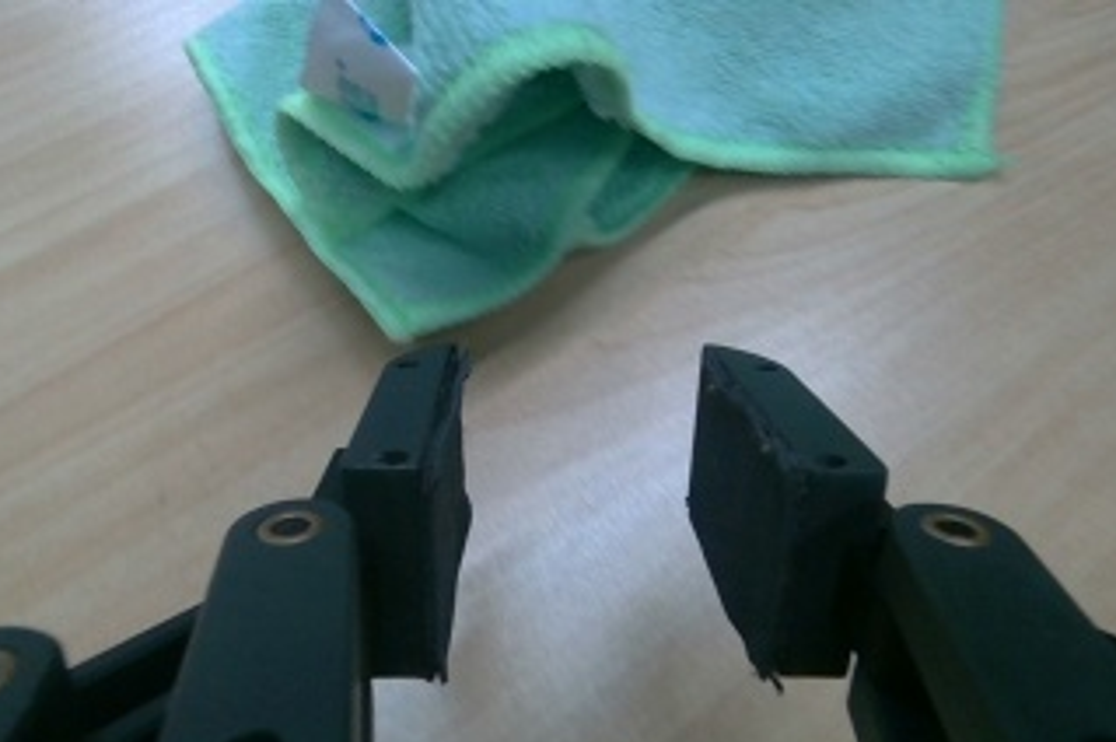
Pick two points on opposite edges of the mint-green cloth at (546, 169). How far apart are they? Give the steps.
True size ≈ 18.2 cm
Edges: (250, 169), (991, 169)
Size in pixels = 991 − 250 = 741 px
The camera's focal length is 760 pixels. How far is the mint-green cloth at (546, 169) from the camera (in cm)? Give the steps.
Distance = focal length × true size / size in pixels = 760 × 18.2 / 741 = 18.7 cm
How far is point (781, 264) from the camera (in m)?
0.174
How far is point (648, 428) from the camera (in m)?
0.154
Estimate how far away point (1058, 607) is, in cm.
6.4
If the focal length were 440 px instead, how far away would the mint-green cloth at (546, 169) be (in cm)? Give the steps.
Distance = focal length × true size / size in pixels = 440 × 18.2 / 741 = 10.8 cm
